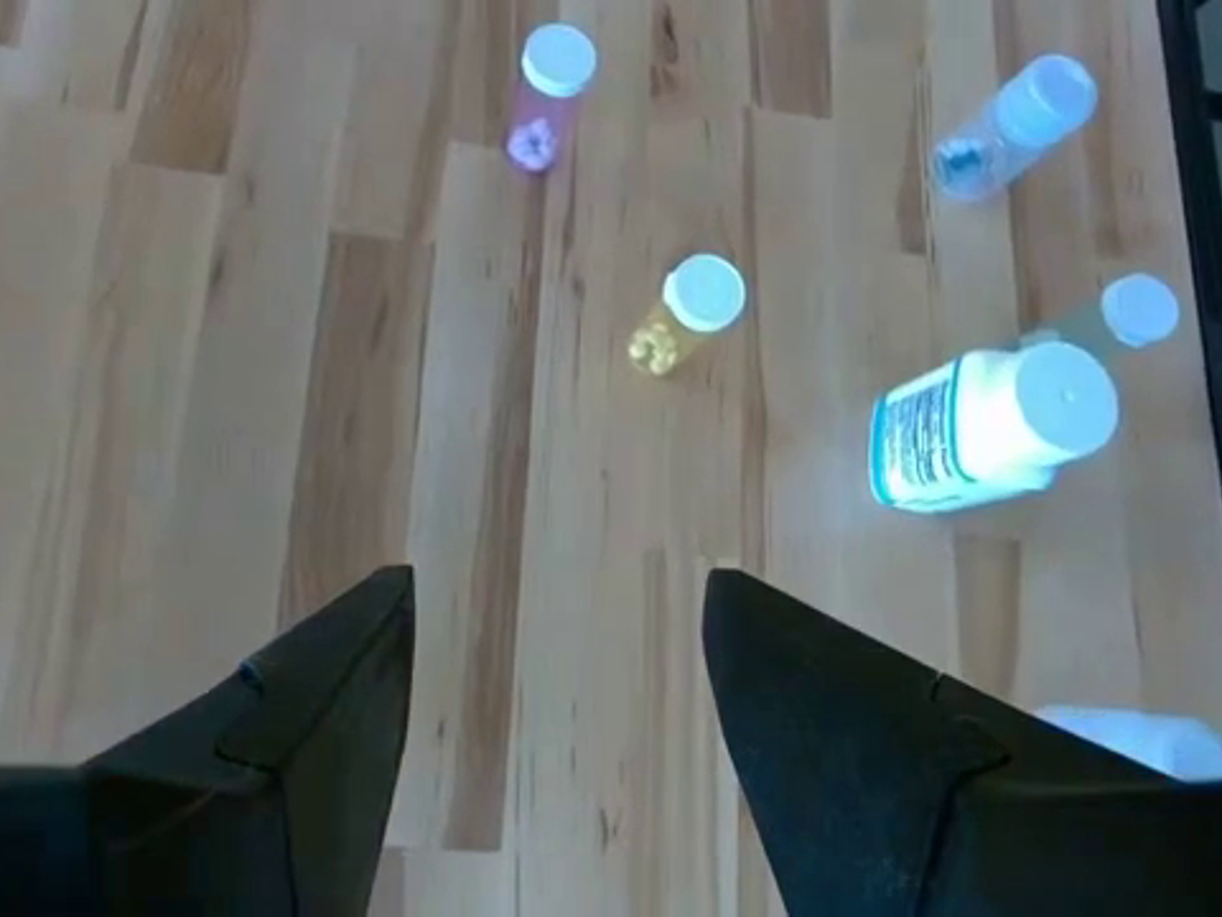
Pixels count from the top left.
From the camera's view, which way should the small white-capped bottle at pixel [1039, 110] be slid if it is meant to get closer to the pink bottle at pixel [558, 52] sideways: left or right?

left

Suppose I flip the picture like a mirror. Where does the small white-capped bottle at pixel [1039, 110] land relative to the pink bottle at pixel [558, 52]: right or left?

left

